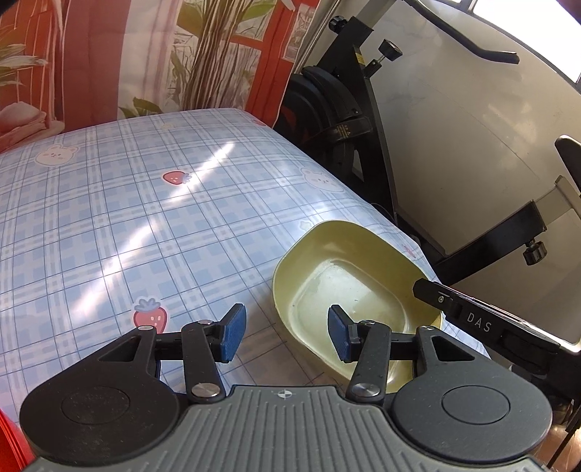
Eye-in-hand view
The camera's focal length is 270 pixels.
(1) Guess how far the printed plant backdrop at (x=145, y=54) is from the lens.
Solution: around 31.1 cm
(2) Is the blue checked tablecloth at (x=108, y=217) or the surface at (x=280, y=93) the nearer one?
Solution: the blue checked tablecloth at (x=108, y=217)
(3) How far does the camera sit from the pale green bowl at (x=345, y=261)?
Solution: around 22.3 cm
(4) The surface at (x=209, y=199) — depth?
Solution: around 24.1 cm
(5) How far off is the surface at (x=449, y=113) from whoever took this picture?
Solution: around 59.4 cm
